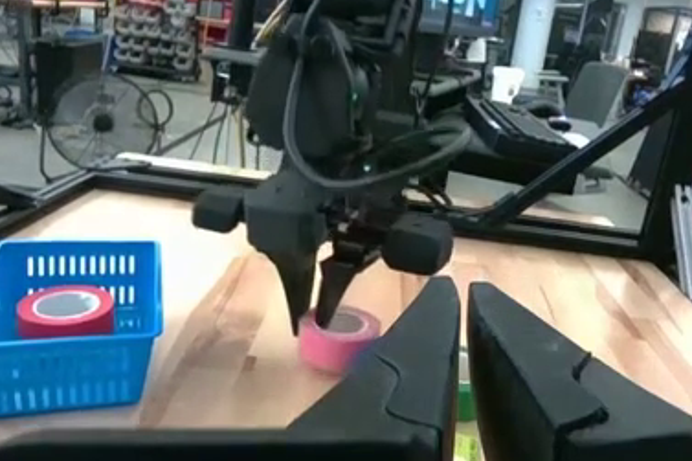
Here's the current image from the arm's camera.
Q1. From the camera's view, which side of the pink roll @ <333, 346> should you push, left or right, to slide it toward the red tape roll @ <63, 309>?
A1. right

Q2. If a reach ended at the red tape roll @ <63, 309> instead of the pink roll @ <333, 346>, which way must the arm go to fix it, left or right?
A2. right

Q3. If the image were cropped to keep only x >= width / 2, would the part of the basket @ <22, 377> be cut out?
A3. yes

